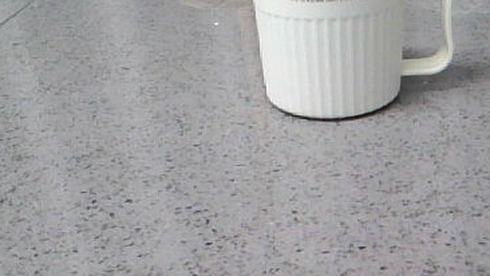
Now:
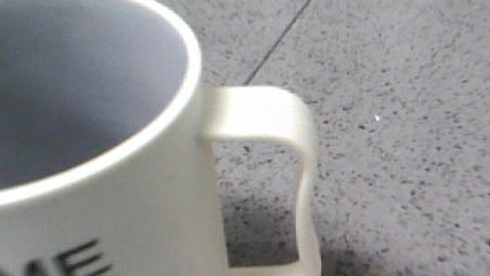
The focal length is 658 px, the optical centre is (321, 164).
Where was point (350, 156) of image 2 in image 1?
[43, 55]
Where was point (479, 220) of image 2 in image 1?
[118, 62]
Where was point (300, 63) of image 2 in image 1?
[12, 32]
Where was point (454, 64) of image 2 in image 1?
[113, 19]
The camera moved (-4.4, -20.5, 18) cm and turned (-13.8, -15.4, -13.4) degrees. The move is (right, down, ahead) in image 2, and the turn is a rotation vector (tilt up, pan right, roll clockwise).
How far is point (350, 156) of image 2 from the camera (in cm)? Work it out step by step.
Match in image 1: (43, 55)
Lens distortion: small
With the camera's turn undone = (43, 55) rotated by (13.8, 15.4, 13.4) degrees = (271, -147)
Shift in y = -147 - 156 = -303 px
Pixels from centre = -147 - 164 = -311 px
Depth = (focal length · move down - pixels from centre · move ahead) / shift = (658 · (-20.5) - (-311) · 18) / (-303) = (-13489 - (-5598)) / (-303) = -7891 / (-303) = 26.0 cm
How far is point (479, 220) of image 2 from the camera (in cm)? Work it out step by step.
Match in image 1: (118, 62)
Lens distortion: small
With the camera's turn undone = (118, 62) rotated by (13.8, 15.4, 13.4) degrees = (341, -128)
Shift in y = -128 - 220 = -348 px
Pixels from centre = -128 - 164 = -292 px
Depth = (focal length · move down - pixels from centre · move ahead) / shift = (658 · (-20.5) - (-292) · 18) / (-348) = (-13489 - (-5256)) / (-348) = -8233 / (-348) = 23.7 cm
